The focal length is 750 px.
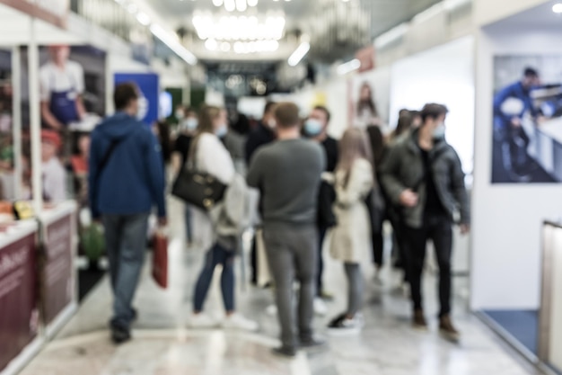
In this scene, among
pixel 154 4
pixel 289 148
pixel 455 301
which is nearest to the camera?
pixel 289 148

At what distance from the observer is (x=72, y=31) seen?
5188mm

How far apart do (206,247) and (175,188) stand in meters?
0.45

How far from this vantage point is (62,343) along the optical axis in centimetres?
466

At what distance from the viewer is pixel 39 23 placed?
4609 mm

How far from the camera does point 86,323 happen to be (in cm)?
513

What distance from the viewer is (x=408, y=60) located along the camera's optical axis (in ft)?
25.1

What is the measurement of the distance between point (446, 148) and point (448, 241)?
1.95 feet

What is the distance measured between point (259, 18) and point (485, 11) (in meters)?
13.7

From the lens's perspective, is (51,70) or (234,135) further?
(234,135)

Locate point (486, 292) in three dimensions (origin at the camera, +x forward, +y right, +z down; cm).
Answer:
(553, 152, 78)

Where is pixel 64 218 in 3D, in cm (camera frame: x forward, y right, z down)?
(510, -148, 21)

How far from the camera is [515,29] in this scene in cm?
531

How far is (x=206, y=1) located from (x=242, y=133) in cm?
938

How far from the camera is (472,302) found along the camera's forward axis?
5.54 m

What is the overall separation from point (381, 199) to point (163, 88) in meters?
7.57

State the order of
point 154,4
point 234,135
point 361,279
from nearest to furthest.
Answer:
point 361,279, point 234,135, point 154,4

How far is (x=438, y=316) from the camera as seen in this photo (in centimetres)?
496

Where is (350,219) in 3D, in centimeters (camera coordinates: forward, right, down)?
(482, 45, 21)

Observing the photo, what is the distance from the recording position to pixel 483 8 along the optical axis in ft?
17.2

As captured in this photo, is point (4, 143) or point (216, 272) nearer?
point (4, 143)

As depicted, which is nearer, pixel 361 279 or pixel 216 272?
pixel 361 279

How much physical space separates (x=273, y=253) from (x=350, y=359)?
2.61 feet
